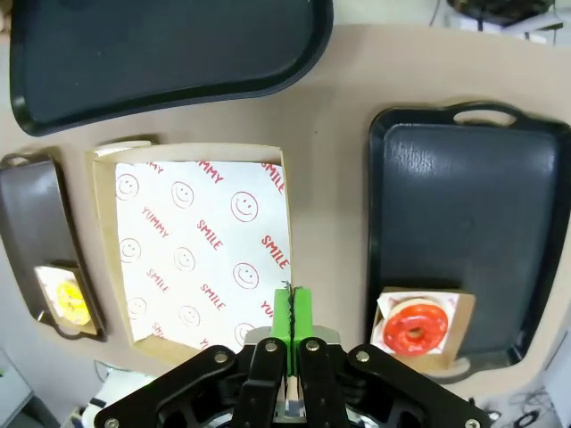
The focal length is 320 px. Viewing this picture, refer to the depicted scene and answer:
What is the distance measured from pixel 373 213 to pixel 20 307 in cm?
90.5

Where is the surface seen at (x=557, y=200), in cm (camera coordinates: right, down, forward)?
(36.6, -2.9, 32.7)

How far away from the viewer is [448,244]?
1.257 ft

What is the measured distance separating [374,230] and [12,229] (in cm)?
73.5

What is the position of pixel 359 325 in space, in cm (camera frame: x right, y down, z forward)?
(10.9, 15.3, 45.6)

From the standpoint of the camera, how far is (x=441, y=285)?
1.327 ft

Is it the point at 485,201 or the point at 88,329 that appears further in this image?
the point at 88,329

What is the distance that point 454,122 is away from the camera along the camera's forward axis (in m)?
0.328

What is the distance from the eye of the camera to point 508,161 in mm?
332

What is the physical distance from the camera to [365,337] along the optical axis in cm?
45.3

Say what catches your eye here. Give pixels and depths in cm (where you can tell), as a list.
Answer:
- red donut (414,329): 39.9 cm
- empty paper-lined box (200,250)

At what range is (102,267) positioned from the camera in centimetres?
51.1

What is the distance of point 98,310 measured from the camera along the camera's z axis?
0.541 m

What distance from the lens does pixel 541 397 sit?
1475 millimetres

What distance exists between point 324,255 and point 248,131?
0.614ft

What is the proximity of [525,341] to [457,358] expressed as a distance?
0.121m

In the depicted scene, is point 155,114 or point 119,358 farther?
point 119,358
